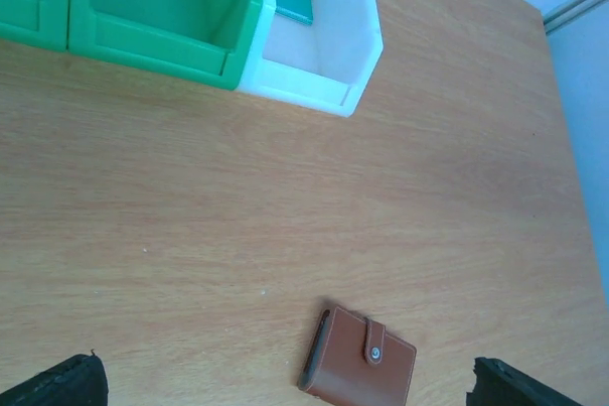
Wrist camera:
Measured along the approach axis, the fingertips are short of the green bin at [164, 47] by 237 mm.
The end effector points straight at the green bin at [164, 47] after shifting 89 mm to the left and 73 mm up.
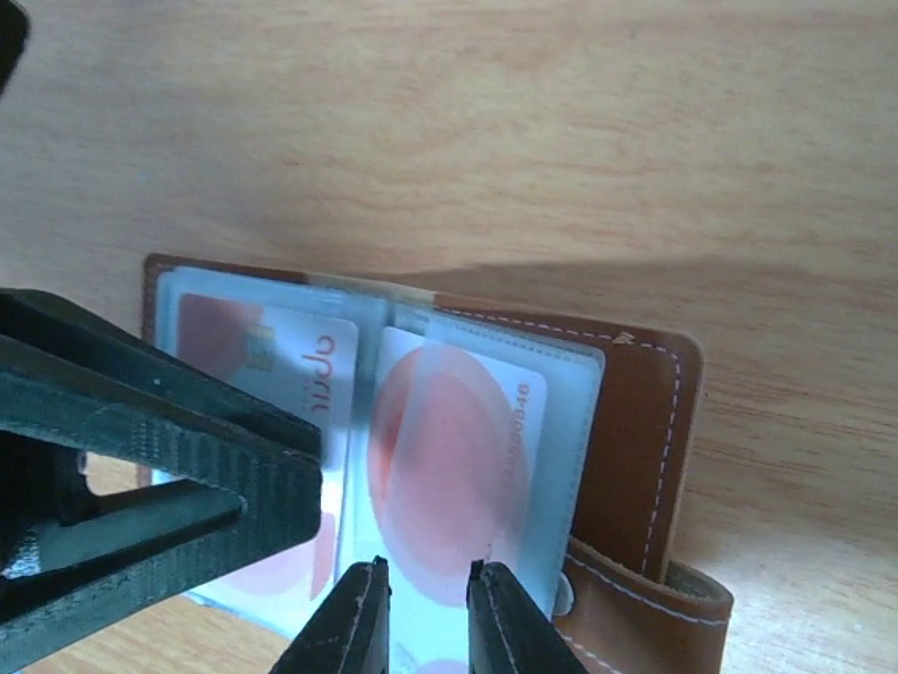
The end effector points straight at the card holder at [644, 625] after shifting 34 mm to the right and 7 mm down.
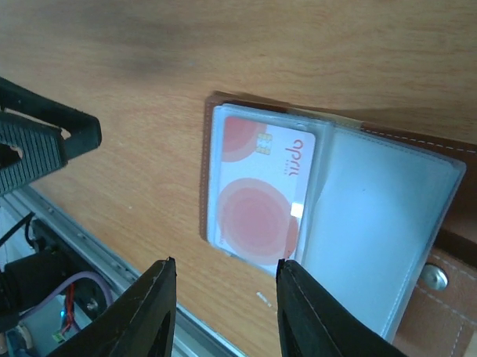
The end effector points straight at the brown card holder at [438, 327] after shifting 83 mm to the right and 37 mm down.
